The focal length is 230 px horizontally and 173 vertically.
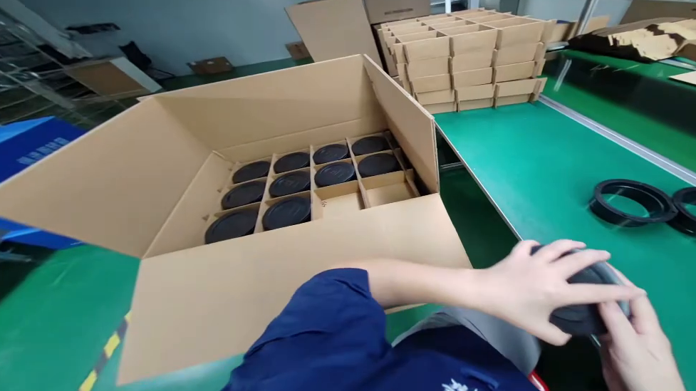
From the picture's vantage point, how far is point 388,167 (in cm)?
68.0

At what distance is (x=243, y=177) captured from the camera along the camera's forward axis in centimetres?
87.2

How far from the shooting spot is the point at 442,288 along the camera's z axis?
0.271m

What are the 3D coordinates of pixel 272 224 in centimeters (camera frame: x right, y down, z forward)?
(-16.7, 8.6, 63.9)

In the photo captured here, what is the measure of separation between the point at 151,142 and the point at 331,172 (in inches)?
18.81

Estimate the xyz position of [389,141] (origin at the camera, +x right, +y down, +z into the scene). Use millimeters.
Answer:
(136, -241, 735)

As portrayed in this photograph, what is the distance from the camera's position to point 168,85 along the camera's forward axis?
5.899m

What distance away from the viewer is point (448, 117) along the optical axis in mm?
711

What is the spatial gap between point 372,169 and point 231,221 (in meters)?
0.398

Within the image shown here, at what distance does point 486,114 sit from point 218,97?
2.679 ft

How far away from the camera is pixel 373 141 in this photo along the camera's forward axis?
0.765 metres

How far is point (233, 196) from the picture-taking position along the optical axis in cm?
77.9

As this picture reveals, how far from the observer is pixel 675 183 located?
1.013ft

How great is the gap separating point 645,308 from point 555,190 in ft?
1.052

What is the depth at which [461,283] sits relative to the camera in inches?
10.39

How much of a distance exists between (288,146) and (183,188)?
1.095 feet

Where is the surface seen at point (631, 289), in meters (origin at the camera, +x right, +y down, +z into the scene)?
(0.297, 0.139, 0.190)

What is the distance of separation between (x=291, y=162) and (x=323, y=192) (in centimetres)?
22.6
